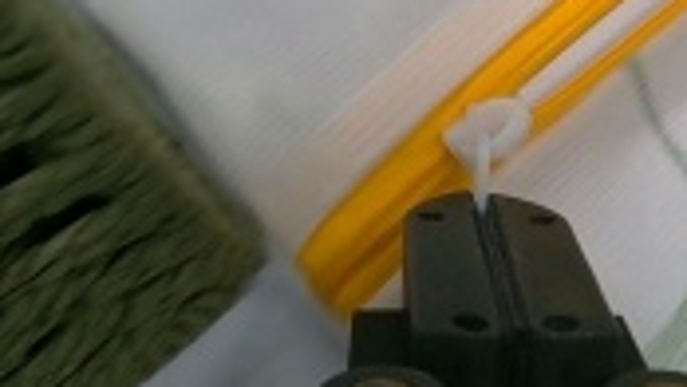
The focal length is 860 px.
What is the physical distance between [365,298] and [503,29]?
47mm

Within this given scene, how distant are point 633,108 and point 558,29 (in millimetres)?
17

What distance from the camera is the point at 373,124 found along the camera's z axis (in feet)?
0.402

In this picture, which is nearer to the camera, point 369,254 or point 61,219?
point 61,219

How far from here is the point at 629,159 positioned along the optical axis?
12.9 cm

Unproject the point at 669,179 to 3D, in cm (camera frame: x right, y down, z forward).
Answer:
(5.0, -0.2, 12.8)

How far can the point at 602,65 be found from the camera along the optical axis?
131mm

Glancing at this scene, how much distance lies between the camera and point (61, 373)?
0.106 m

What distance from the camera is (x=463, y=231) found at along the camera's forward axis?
0.302 ft

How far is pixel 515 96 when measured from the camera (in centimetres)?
12.4

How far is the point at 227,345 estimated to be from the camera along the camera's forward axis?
0.127 m

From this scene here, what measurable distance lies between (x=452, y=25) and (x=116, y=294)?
0.205 ft

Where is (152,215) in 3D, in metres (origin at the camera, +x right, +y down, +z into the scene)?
(-0.020, 0.002, 0.093)

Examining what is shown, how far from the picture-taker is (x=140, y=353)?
118 mm

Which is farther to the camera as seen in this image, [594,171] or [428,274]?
[594,171]

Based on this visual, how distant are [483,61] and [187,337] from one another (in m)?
0.059

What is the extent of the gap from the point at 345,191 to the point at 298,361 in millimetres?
27

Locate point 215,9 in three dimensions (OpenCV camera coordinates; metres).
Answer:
(-0.019, -0.028, 0.138)

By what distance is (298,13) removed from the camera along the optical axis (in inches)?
5.26

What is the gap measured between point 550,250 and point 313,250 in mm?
36
